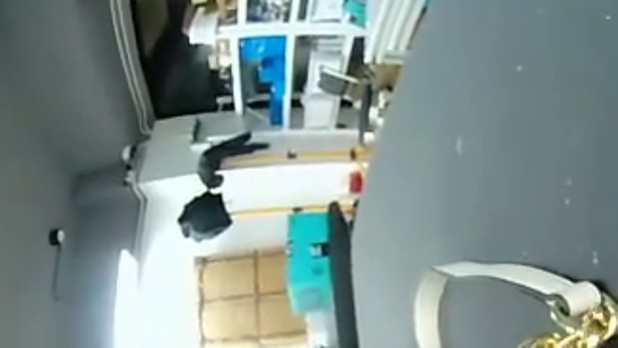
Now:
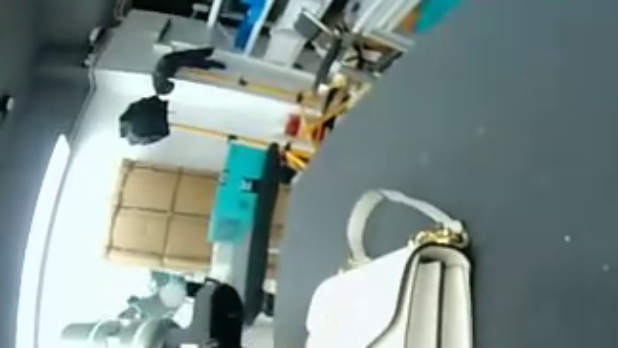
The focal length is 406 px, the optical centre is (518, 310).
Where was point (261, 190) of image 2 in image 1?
[332, 251]
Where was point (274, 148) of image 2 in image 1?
[334, 207]
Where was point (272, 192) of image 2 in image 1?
[345, 248]
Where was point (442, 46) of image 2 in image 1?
[444, 13]
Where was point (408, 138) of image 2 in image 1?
[437, 133]
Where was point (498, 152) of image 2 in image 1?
[555, 87]
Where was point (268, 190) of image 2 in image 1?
[340, 248]
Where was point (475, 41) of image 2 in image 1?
out of view
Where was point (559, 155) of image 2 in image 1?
out of view
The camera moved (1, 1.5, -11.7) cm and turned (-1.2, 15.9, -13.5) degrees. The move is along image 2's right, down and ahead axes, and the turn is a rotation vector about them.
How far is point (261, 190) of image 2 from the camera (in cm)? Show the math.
In image 1: (332, 251)
Lens distortion: too large to triangulate
Depth by eye ≈ 121.0 cm
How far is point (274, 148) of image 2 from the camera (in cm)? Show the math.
In image 1: (334, 207)
Lens distortion: too large to triangulate
Depth by eye ≈ 124.7 cm
